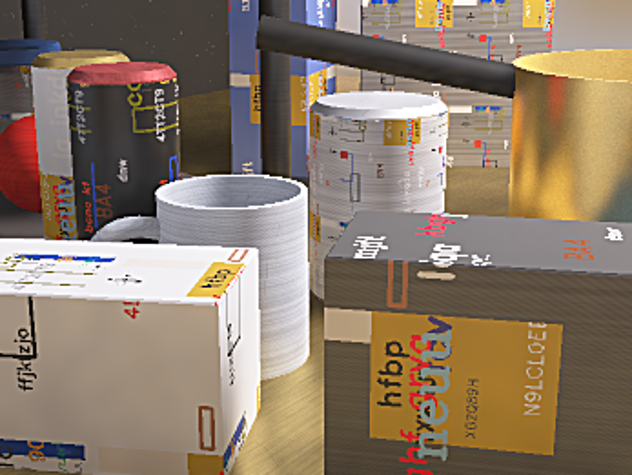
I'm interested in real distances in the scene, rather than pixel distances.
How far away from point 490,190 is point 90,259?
0.484 m

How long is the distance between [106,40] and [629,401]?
0.997 m

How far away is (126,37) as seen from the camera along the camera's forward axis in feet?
4.067

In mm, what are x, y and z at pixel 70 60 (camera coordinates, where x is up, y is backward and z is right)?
(92, -536, -129)

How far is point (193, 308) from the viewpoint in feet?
1.174

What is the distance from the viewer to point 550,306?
0.319m

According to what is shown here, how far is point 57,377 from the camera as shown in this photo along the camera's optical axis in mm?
373

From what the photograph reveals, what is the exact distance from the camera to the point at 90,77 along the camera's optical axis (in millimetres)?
478

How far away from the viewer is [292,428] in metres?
0.422

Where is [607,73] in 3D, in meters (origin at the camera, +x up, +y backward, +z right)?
(0.119, -0.758, 0.212)

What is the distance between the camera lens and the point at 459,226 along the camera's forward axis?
0.365 metres

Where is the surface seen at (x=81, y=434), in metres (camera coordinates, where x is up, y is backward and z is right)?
(-0.073, -0.378, -0.087)

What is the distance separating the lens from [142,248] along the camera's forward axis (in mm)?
421

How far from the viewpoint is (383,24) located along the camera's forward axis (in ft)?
2.887
